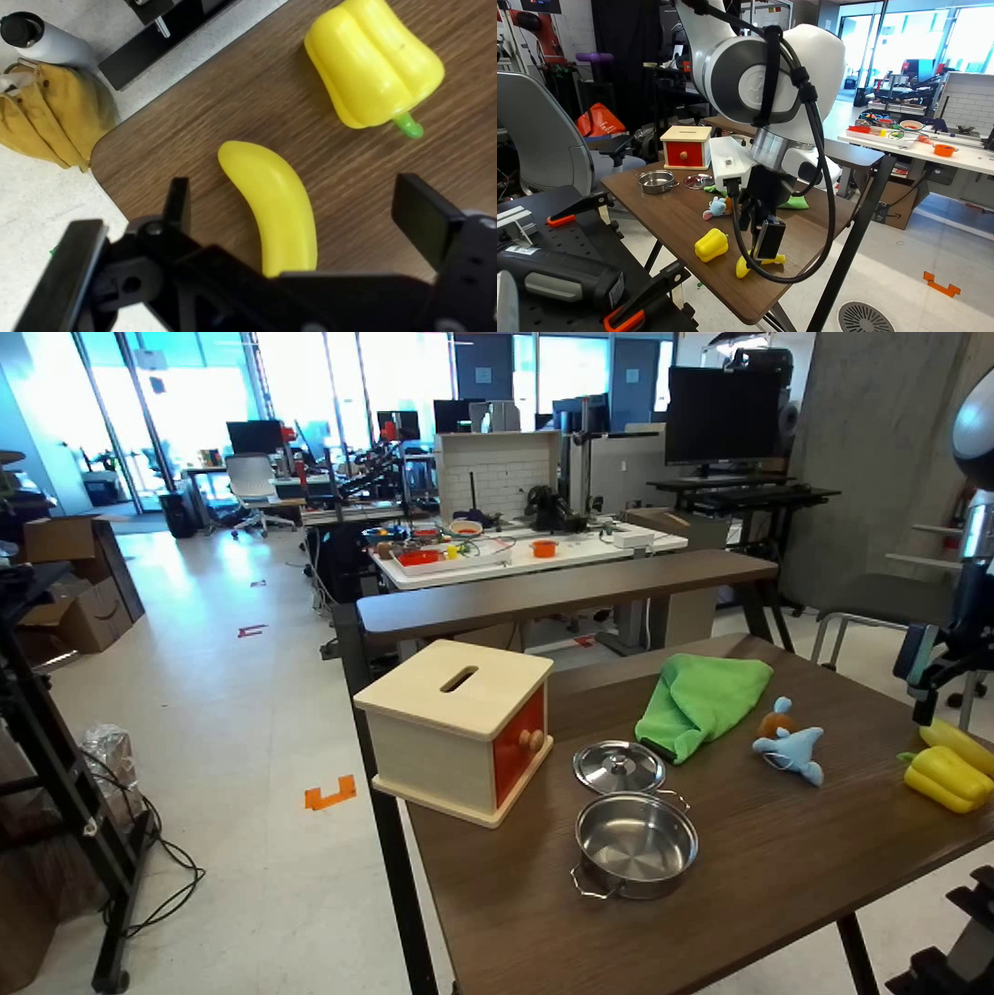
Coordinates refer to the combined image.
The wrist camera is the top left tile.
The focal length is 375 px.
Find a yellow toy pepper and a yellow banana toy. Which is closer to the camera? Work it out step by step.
Yellow toy pepper: at (372, 61), depth ≈ 16.4 cm
Yellow banana toy: at (283, 203), depth ≈ 19.0 cm
Depths: 16.4 < 19.0
Closer to the camera: yellow toy pepper
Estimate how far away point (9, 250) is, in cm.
94.5
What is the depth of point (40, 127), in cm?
78.9
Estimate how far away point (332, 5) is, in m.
0.202
